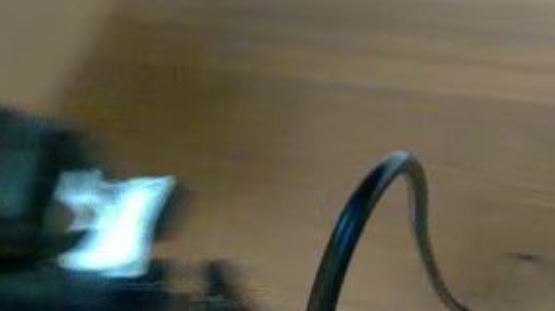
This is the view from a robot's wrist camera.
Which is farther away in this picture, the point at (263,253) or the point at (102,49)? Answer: The point at (102,49).
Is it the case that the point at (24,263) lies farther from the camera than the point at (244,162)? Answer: No.
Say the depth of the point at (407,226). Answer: About 0.608 m.
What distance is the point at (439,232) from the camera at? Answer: About 0.589 m.
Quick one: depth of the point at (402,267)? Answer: About 0.592 m.
